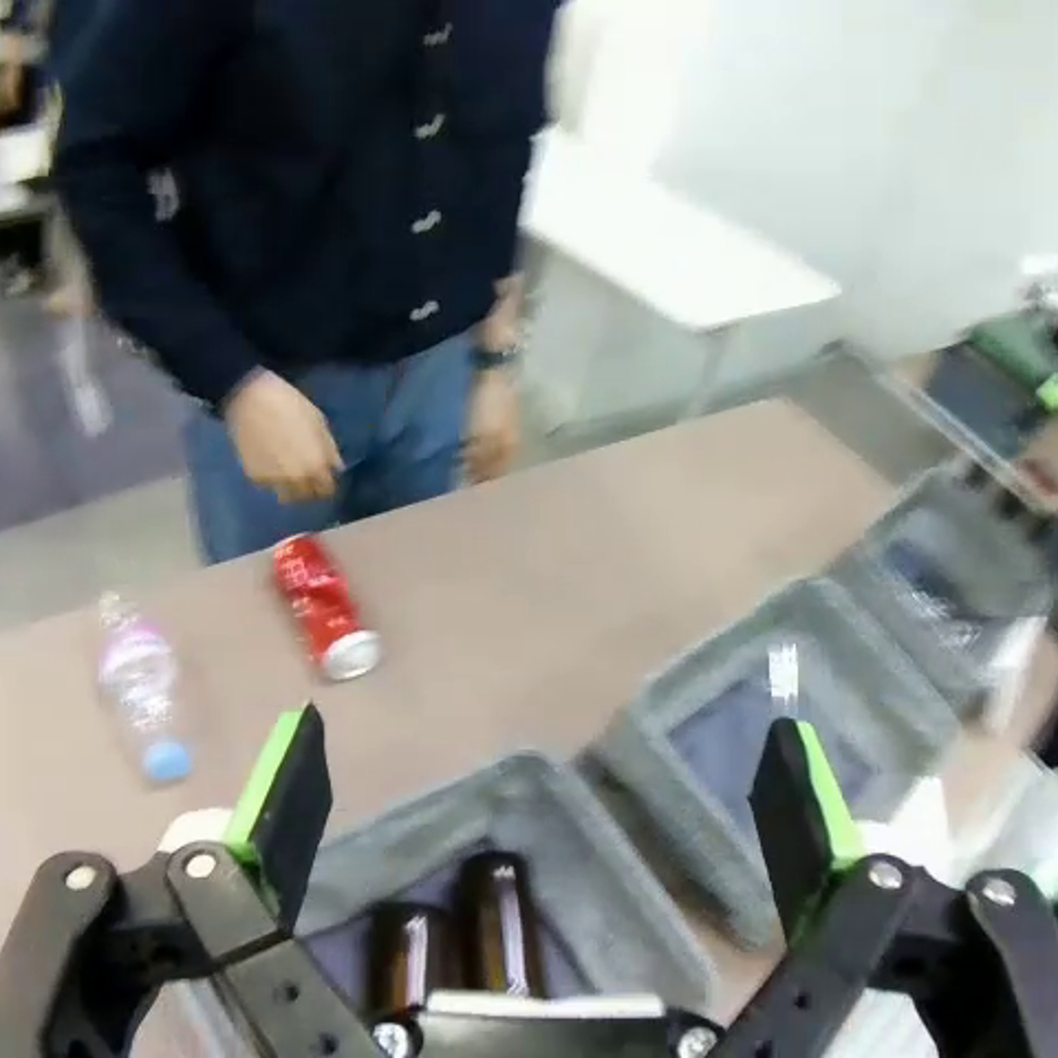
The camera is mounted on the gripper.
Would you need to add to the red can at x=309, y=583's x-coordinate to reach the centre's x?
yes

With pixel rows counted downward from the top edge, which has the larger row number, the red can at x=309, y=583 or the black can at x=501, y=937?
the black can

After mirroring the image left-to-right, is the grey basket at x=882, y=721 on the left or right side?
left

